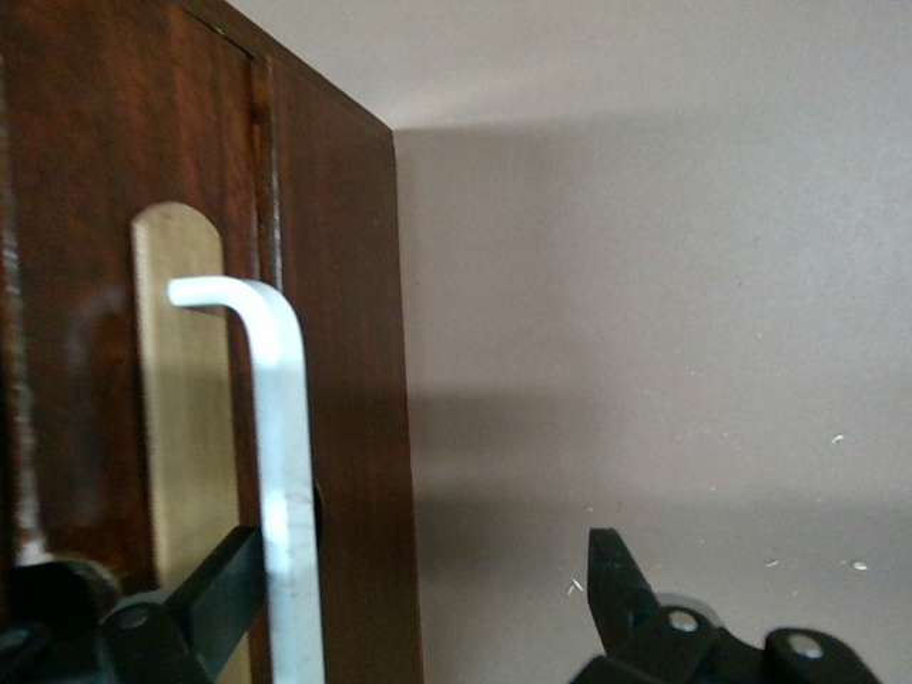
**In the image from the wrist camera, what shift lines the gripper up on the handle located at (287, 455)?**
3.1 cm to the left and 3.9 cm up

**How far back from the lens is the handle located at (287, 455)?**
13.2 cm

